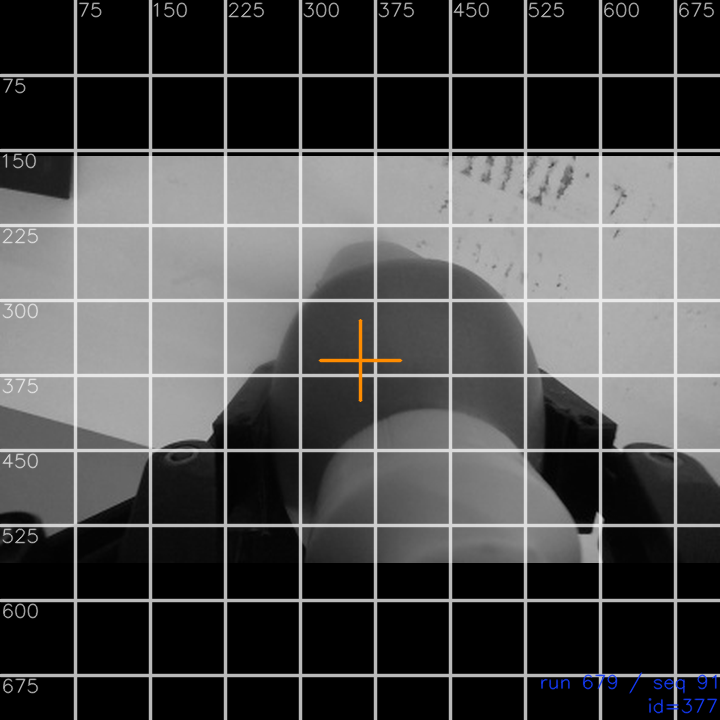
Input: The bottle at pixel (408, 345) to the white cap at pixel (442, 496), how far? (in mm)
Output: 33 mm
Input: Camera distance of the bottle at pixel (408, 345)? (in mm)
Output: 75 mm
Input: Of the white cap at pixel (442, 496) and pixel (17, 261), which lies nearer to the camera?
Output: The white cap at pixel (442, 496)
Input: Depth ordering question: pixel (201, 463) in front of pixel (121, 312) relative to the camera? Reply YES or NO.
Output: YES
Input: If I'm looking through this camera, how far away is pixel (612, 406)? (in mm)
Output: 249 mm
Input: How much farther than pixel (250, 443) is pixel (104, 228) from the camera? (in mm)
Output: 127 mm
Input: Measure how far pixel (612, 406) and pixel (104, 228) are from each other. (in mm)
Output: 335 mm
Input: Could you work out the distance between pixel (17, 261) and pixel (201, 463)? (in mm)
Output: 230 mm
